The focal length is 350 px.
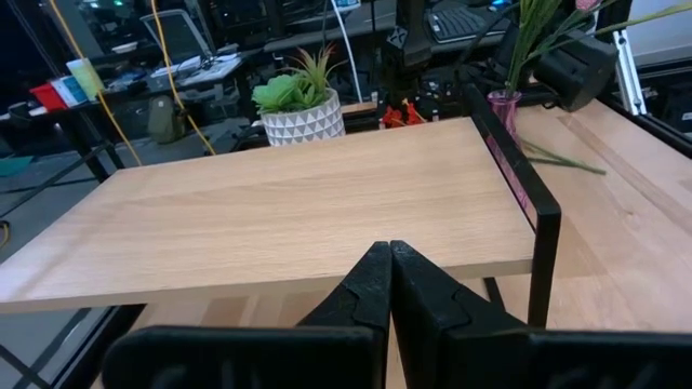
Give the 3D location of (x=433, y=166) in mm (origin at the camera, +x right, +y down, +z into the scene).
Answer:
(68, -25, 284)

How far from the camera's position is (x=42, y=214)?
2580mm

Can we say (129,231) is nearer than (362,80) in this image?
Yes

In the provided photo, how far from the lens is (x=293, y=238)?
24.2 cm

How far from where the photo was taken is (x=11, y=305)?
24.6cm

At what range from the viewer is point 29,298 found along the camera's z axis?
24.4cm

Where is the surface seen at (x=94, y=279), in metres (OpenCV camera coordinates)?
(-0.182, 0.058, 0.248)

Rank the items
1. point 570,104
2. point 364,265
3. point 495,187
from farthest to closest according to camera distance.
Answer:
point 570,104 > point 495,187 > point 364,265

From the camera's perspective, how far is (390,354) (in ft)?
1.023

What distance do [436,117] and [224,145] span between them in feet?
7.886

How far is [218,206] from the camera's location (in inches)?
11.69

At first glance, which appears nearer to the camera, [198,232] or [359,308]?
[359,308]

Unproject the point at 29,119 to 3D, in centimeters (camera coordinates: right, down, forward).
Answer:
(-174.4, -42.9, 188.9)

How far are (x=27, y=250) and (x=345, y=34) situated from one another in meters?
0.880

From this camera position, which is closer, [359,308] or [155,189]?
[359,308]

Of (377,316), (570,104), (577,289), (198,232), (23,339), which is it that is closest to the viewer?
(377,316)

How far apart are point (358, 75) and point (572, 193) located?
738 mm

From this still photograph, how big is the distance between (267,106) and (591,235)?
18.62 inches

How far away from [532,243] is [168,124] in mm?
3390

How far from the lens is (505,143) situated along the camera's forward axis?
229 mm

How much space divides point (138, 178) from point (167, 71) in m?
2.047

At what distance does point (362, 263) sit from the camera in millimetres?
89

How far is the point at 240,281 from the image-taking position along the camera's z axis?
217 millimetres
